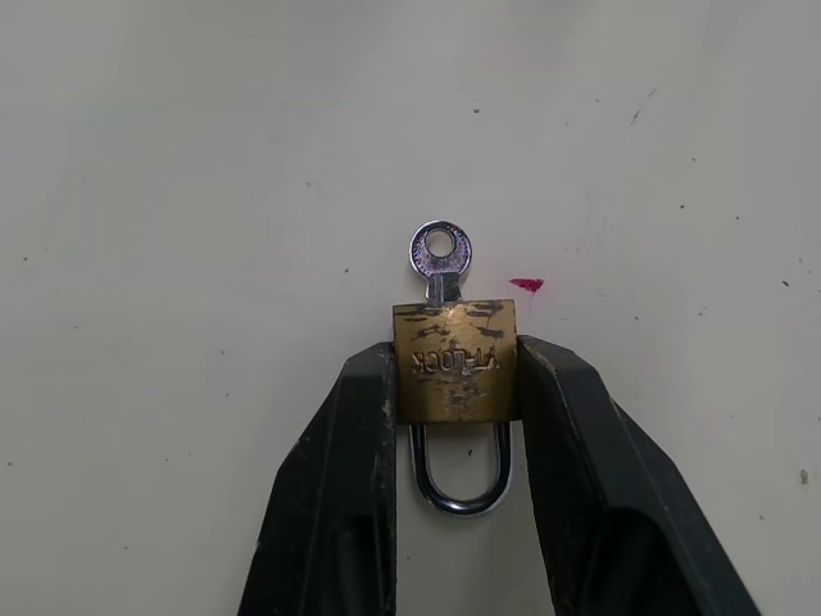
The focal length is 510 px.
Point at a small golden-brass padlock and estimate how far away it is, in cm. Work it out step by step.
Location: (454, 347)
Opposite edges: (454, 302), (456, 422)
Span in pixels = sqrt((456 - 454)^2 + (422 - 302)^2) = 120 px
True span: about 2.2 cm
Distance from the camera = focal length * true span / span in pixels = 510 * 2.2 / 120 = 9.3 cm
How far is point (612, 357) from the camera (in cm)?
11.1
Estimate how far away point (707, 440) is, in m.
0.11
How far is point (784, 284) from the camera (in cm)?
11.4
